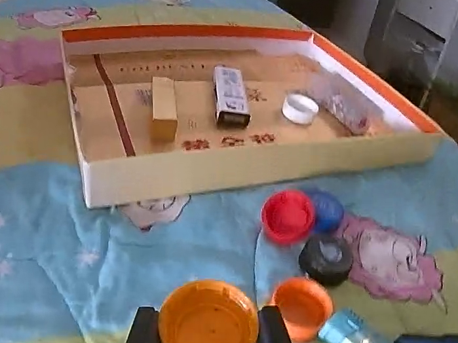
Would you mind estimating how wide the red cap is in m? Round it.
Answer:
0.03 m
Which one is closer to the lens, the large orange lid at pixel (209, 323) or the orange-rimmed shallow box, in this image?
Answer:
the large orange lid
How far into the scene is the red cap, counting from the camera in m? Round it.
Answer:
0.23 m
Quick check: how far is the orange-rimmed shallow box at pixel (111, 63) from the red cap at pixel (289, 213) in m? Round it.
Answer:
0.24 m
